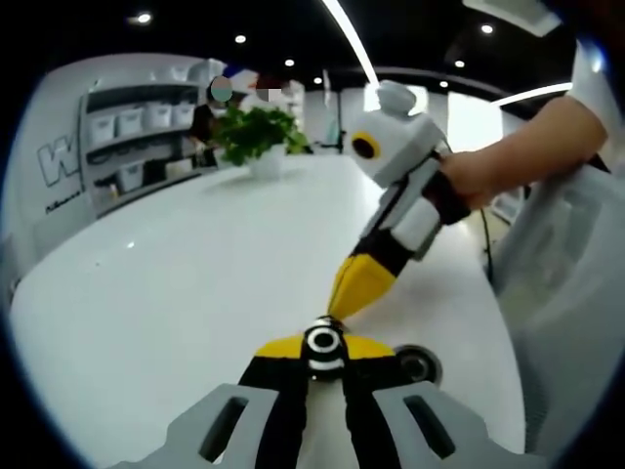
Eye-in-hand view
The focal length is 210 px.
| line length the point at (359,292) to the wheel located at (322,350) | 4.3 centimetres. |
| line length the point at (180,328) to the point at (174,240) | 21.4 centimetres. |
| line length the point at (390,219) to the point at (286,360) | 10.6 centimetres. |
| line length the point at (350,100) to the point at (347,114) | 42.5 centimetres. |
| the wheel located at (322,350) distance from viewpoint | 11.3 centimetres. |
